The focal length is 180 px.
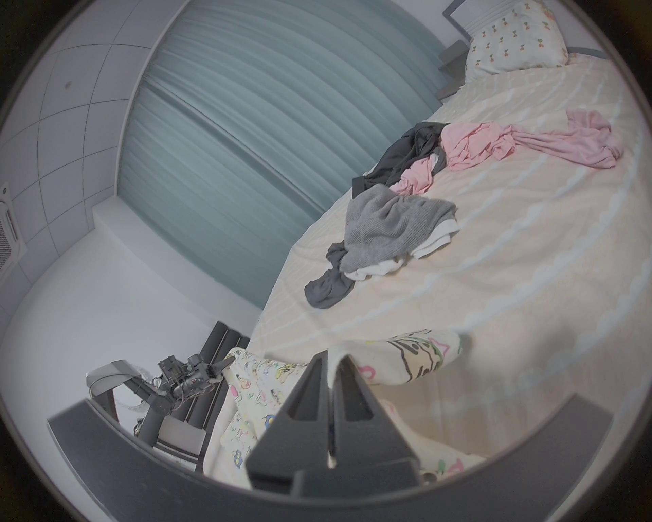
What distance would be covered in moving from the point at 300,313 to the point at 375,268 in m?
0.285

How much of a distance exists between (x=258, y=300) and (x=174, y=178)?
176.6 centimetres

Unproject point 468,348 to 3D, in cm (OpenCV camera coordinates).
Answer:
(13.8, 8.4, 13.0)

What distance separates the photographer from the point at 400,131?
1.038 m

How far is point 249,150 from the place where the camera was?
1202 mm

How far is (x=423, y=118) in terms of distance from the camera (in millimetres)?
954

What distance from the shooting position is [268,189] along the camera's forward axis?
55.25 inches

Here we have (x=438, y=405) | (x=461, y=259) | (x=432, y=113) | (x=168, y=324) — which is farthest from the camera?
(x=168, y=324)

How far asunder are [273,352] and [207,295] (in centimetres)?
197.4

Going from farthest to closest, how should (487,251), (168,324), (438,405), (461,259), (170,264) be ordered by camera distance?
(170,264), (168,324), (461,259), (487,251), (438,405)

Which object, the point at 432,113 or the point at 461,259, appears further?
the point at 432,113

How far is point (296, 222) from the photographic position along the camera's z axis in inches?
61.57

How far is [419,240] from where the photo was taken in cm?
24.7

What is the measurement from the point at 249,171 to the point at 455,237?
1.552m

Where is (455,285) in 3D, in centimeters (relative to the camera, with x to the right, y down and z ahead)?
(15.5, 2.9, 18.0)

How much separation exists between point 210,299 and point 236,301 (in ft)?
1.160

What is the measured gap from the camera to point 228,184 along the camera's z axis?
138.5cm

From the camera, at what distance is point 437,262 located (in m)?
0.227

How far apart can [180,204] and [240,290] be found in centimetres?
127.4

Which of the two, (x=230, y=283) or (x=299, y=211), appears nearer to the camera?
(x=299, y=211)

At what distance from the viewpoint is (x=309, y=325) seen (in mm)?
410

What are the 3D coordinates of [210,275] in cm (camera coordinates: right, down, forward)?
(-150.7, 18.7, 204.1)

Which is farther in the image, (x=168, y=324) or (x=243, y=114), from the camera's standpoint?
(x=168, y=324)
